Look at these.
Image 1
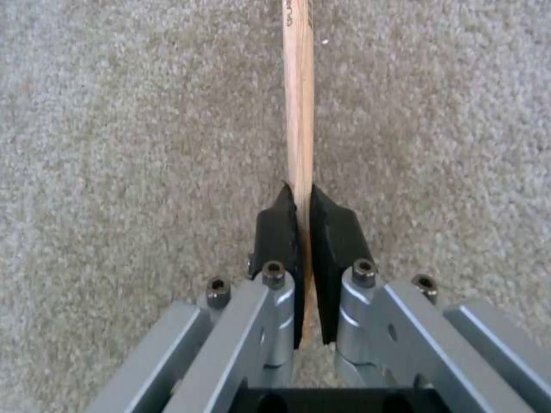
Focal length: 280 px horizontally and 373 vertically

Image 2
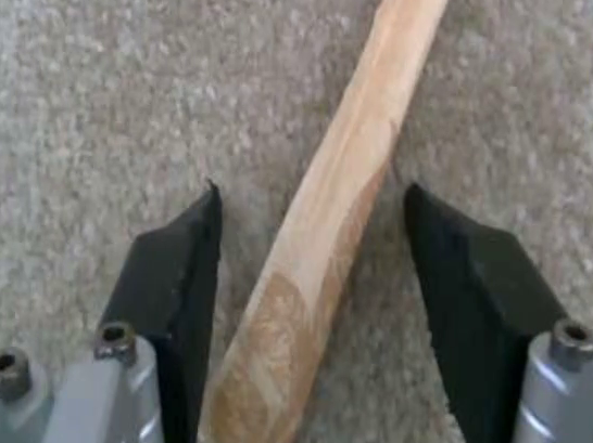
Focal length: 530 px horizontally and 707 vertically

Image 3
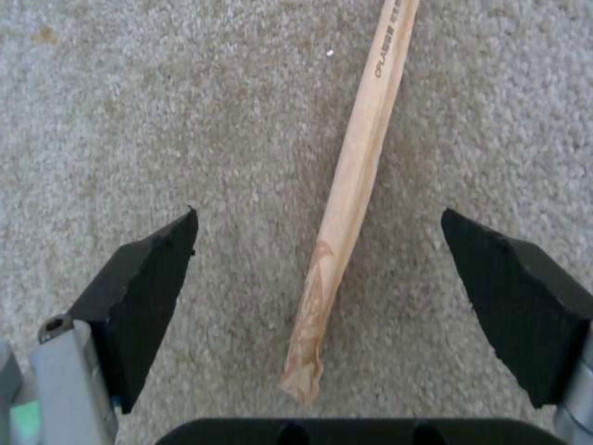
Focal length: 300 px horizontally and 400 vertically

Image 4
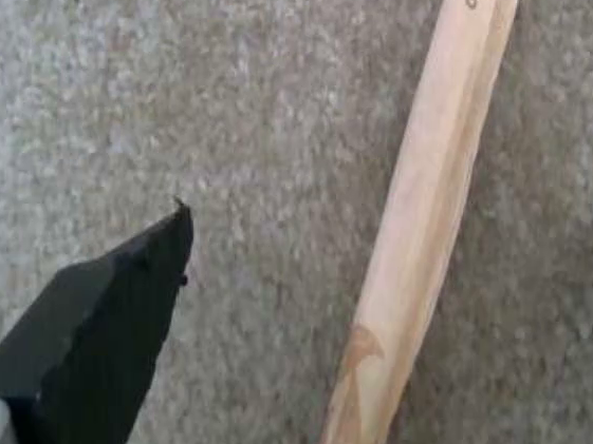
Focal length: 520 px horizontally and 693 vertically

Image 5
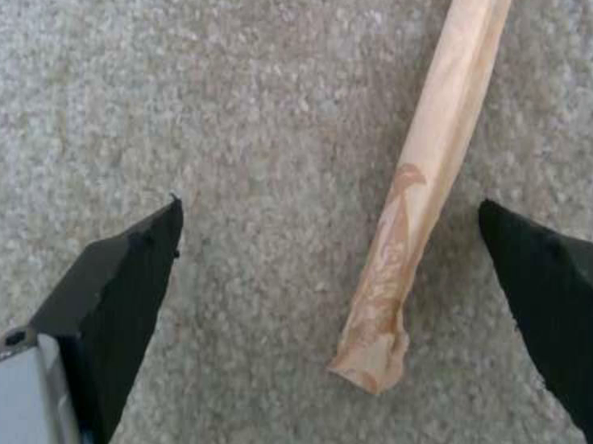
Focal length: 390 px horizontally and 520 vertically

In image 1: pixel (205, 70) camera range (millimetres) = 156
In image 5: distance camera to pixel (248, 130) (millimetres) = 135
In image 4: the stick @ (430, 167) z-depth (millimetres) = 108
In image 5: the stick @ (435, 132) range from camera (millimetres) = 112
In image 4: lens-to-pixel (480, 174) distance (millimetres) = 120
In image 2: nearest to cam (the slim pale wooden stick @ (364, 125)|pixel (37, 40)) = slim pale wooden stick @ (364, 125)
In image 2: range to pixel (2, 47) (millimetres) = 143
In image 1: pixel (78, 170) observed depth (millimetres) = 149
